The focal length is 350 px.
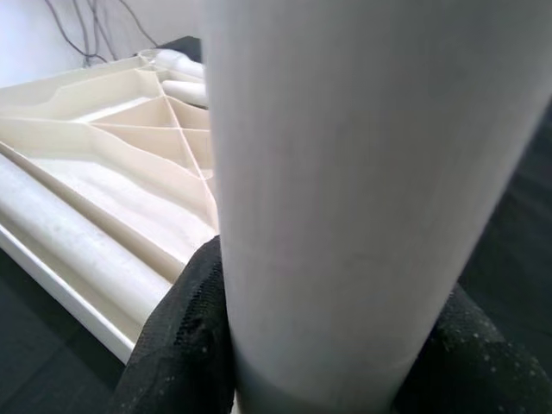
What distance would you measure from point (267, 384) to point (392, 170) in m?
0.04

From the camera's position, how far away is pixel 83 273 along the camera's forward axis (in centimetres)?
19.7

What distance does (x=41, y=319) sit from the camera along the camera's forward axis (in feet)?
0.67

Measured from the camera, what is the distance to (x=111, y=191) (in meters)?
0.26

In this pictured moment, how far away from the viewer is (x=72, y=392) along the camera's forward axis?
0.593 ft

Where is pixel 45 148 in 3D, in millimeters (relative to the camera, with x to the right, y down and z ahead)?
(-192, -49, 296)

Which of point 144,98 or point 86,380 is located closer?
point 86,380

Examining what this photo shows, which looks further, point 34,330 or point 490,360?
point 34,330

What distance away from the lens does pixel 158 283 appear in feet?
0.60

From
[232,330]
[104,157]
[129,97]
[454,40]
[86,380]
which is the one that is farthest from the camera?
[129,97]

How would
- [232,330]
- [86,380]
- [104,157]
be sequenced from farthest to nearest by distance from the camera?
[104,157] → [86,380] → [232,330]

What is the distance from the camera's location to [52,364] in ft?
0.62

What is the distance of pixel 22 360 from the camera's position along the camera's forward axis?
191mm

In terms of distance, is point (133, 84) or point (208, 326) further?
point (133, 84)

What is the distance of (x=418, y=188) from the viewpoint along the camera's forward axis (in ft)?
0.17

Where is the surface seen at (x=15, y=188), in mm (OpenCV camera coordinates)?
(-168, -13, 230)

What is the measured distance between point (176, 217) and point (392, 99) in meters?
0.21

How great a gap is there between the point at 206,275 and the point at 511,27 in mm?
59

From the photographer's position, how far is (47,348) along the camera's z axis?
0.640ft

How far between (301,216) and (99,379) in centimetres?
18.3

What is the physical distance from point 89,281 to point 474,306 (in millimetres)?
192

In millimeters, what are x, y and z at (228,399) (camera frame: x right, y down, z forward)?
(-9, 36, 66)
